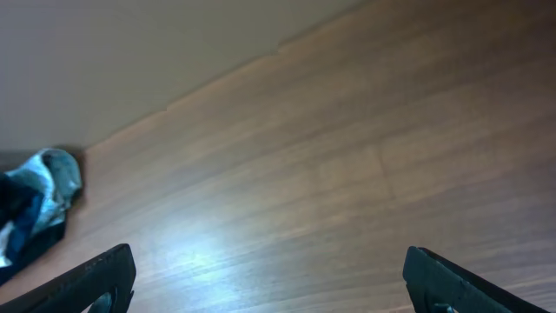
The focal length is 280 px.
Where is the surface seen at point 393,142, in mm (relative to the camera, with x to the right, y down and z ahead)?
(179, -21, 423)

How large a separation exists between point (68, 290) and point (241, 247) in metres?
0.415

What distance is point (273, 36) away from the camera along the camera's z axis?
1.821 ft

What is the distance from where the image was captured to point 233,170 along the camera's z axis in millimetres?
523

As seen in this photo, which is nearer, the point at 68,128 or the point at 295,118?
the point at 295,118

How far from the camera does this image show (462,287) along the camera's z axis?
0.068m

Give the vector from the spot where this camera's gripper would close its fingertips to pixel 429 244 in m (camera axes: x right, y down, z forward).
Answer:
(0.198, 0.079, 0.263)

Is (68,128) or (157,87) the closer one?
(157,87)

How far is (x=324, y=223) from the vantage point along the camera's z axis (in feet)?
1.383

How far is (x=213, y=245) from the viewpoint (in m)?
0.483

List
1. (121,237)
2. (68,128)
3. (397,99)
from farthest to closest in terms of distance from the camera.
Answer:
1. (68,128)
2. (121,237)
3. (397,99)

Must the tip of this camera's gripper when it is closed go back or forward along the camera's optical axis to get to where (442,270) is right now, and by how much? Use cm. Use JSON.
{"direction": "back", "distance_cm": 1.9}

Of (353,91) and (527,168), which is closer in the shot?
(527,168)

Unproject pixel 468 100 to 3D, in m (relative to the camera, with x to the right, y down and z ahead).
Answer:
(0.278, -0.080, 0.402)

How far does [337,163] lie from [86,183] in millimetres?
614

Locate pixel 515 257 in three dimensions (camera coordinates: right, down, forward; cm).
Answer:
(27.6, 11.7, 32.0)

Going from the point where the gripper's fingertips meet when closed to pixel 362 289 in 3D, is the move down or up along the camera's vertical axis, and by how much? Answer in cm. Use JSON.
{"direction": "down", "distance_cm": 14.1}

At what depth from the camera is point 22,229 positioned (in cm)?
61.1

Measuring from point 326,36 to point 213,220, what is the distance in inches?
16.05

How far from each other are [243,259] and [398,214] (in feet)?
0.805

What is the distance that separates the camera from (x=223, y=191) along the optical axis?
1.689 feet

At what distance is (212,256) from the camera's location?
0.476 metres

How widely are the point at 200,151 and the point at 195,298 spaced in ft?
0.882

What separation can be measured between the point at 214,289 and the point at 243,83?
15.50 inches

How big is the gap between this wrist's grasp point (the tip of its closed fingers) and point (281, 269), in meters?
0.354

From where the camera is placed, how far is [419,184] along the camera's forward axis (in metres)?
0.388

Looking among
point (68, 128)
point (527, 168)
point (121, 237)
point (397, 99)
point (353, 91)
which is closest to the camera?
point (527, 168)
